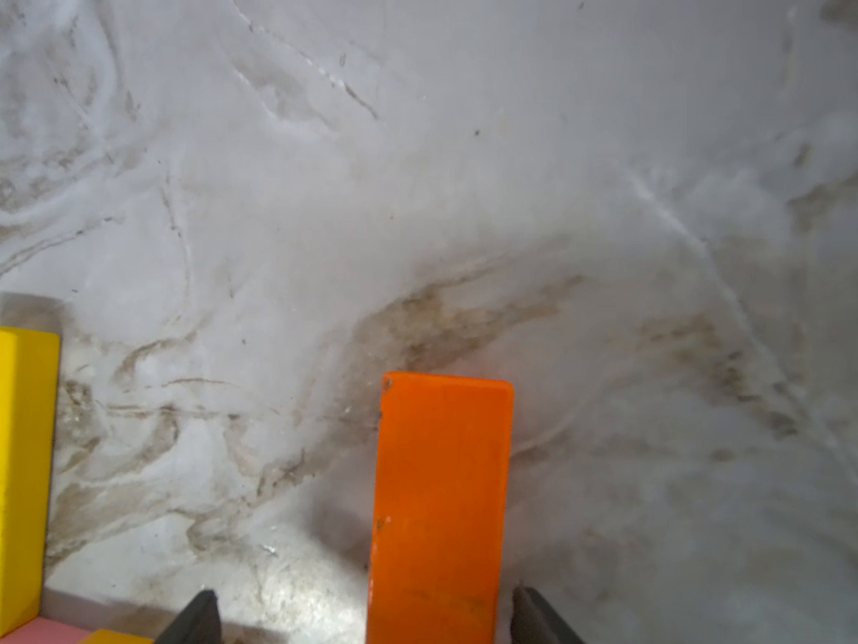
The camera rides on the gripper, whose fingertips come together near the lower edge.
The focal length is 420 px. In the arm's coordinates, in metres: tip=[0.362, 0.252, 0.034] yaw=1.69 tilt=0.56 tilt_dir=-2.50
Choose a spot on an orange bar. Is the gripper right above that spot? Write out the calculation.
Orange bar: at (440, 519)
Spot straight below the gripper: (373, 609)
Offset right in the image ≈ 0.016 m
Offset up in the image ≈ 0.020 m
Image right, in the arm's axes = (cos(yaw), sin(yaw)) = (cos(1.69), sin(1.69)) = (-0.119, 0.993)
Image up, in the arm's axes = (-sin(yaw), cos(yaw)) = (-0.993, -0.119)
Move = offset right · image right + offset up · image up = 0.016 · (-0.119, 0.993) + 0.020 · (-0.993, -0.119) = (-0.022, 0.014) m
New position = tip + move = (0.362, 0.252) + (-0.022, 0.014) = (0.340, 0.266) m
Length of the move = √((-0.022)² + 0.014²) = 0.026 m
Lined up (within 0.02 m)? 0.026 ≥ 0.02, so no
